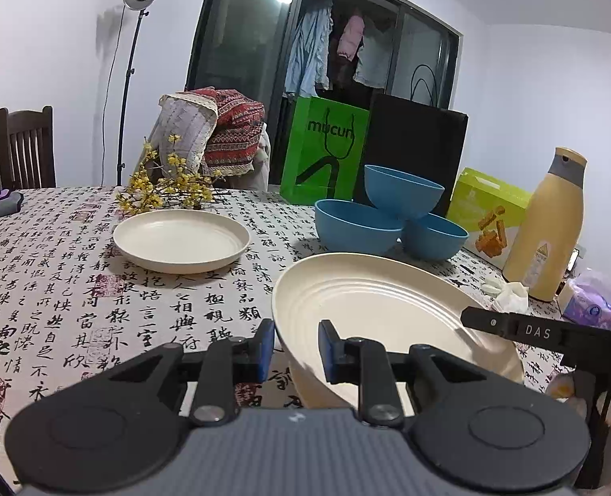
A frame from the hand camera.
<question>Checking: how far is the surface at (243, 35) from my camera right now?</question>
<answer>69.0 inches</answer>
<question>The surface at (75, 208): less than 42 inches from camera? Return a boolean.</question>
<answer>true</answer>
<question>Which one is more distant from the lens: the surface at (186, 269) or the surface at (101, 35)?</question>
<answer>the surface at (101, 35)</answer>
<question>Is it the surface at (445, 61) or the surface at (298, 273) that's farther from the camera?</question>
<answer>the surface at (445, 61)</answer>
<question>What's the range from the camera to the surface at (446, 248)?</question>
<answer>20.2 inches</answer>
<question>Taking depth into account, what's the distance between the surface at (75, 208) and the surface at (446, 248)?</question>
<answer>29.2 inches</answer>
